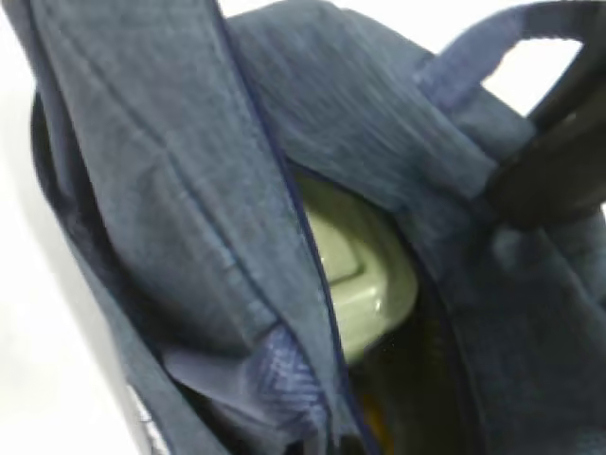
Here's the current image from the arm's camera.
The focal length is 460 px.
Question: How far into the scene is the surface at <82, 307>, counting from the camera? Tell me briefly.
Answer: The depth is 28.2 cm.

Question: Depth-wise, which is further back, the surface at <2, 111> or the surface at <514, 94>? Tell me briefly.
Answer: The surface at <514, 94> is deeper.

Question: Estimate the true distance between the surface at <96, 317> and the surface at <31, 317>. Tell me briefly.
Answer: Straight line: 3.5 cm.

